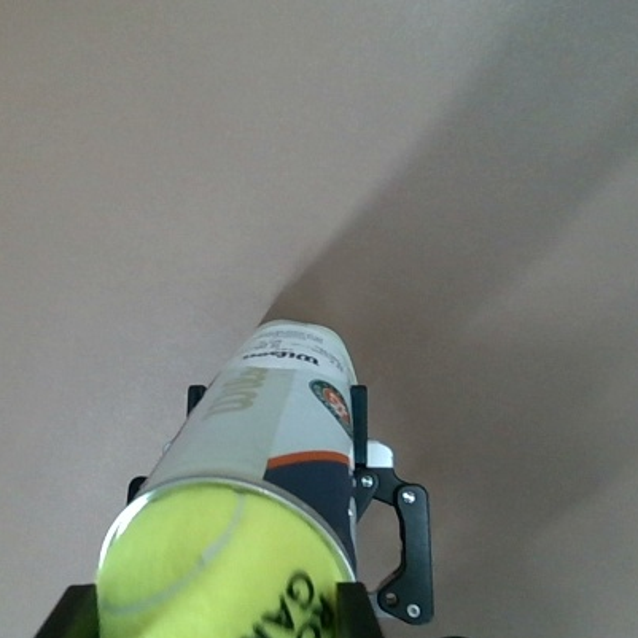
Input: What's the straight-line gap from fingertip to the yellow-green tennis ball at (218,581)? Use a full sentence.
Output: The gap between the jaw tips and the yellow-green tennis ball at (218,581) is about 2.7 cm.
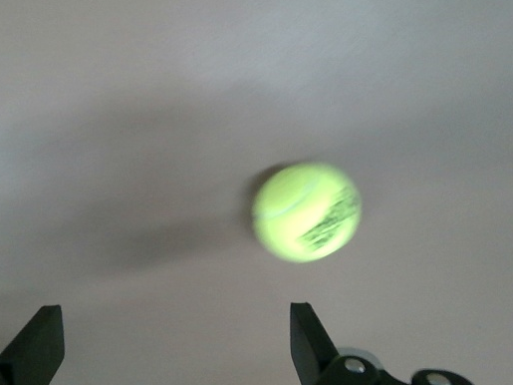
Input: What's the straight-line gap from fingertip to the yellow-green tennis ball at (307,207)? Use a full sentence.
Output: The gap between the jaw tips and the yellow-green tennis ball at (307,207) is about 12.3 cm.
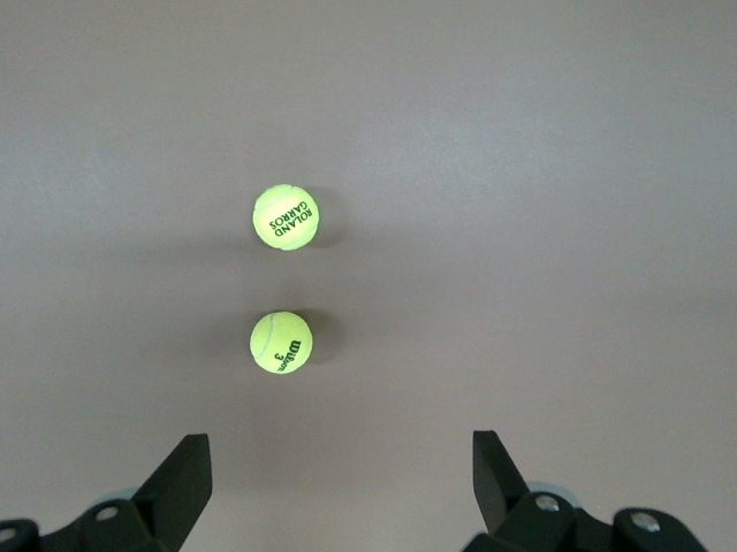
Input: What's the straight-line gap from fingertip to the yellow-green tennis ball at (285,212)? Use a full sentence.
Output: The gap between the jaw tips and the yellow-green tennis ball at (285,212) is about 31.2 cm.
